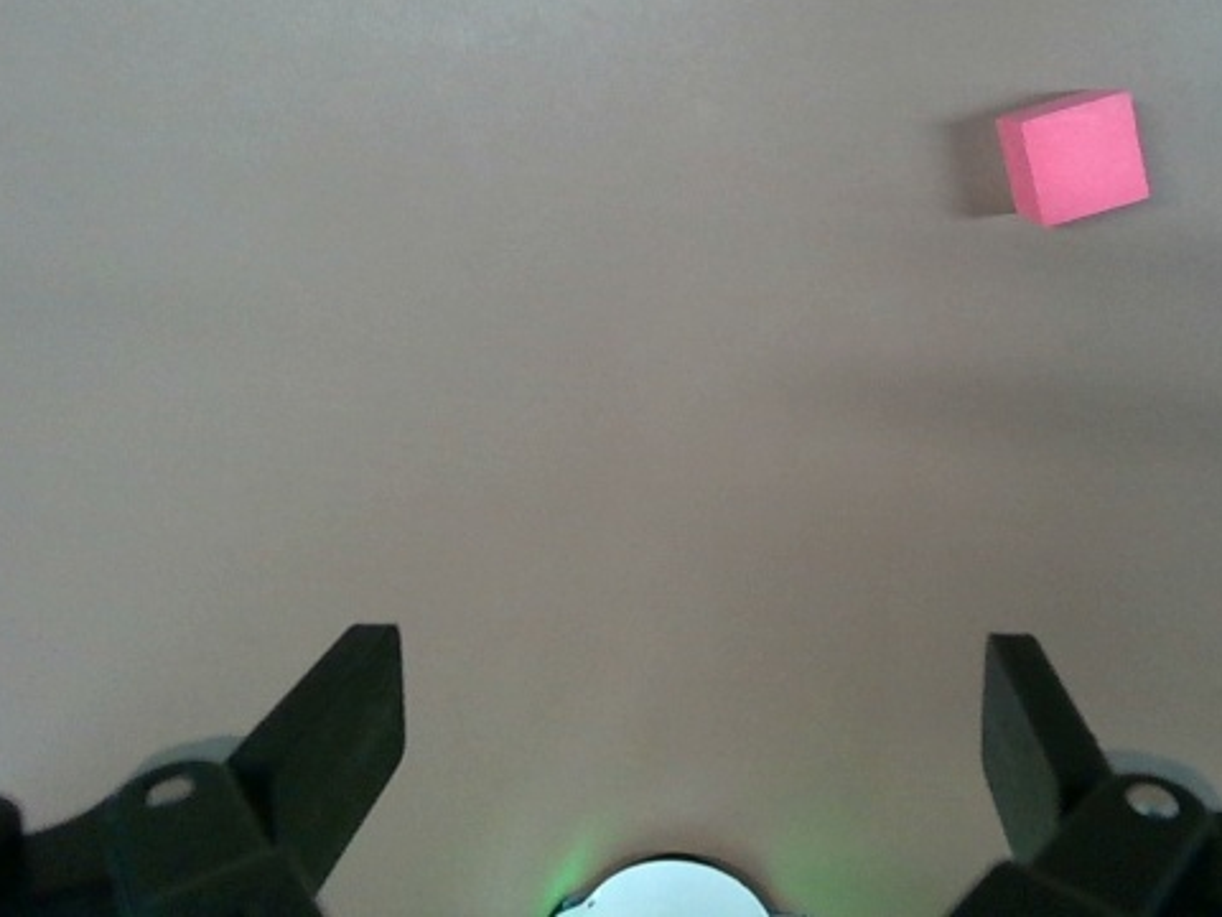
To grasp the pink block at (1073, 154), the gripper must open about 6.9 centimeters.
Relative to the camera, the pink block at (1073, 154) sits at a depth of 52.8 centimeters.
